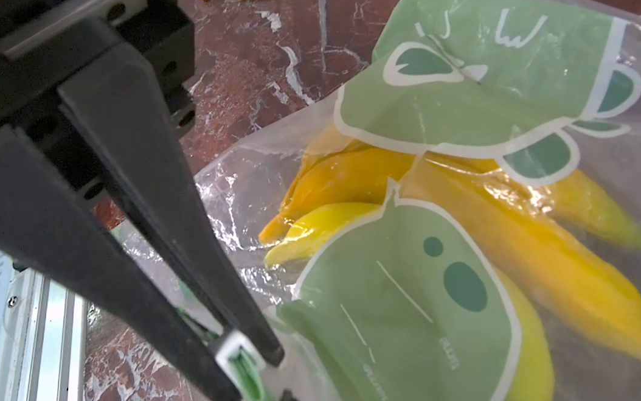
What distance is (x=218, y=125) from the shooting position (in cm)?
37.5

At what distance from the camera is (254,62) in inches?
15.85

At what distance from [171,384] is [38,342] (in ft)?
0.467

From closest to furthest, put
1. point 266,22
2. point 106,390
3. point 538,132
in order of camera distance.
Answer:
point 538,132 → point 106,390 → point 266,22

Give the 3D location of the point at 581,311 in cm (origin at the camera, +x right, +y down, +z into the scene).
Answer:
(10.1, 4.0, 17.8)

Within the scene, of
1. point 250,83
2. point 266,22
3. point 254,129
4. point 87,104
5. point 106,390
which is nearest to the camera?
point 87,104

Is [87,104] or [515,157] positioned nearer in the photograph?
[87,104]

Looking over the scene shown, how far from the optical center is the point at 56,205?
7.9cm

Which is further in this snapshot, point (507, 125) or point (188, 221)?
point (507, 125)

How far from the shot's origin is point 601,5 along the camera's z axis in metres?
0.298

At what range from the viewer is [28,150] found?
0.253 ft

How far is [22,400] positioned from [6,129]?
310 millimetres

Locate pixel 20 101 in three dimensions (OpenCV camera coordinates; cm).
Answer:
(-6.4, -1.9, 7.9)

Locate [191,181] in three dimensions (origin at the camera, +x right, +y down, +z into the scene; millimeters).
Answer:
(-31, -4, 94)

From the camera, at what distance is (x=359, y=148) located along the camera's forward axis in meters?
0.218

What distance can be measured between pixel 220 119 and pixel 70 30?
294 mm

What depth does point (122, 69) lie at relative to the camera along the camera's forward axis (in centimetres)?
8.8

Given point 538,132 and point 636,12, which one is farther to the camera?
point 636,12

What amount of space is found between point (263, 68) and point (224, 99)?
0.048 metres

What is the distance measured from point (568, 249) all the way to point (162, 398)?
239 mm

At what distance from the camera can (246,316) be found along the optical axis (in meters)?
0.098

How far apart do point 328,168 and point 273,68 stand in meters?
0.204

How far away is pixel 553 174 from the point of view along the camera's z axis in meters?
0.182
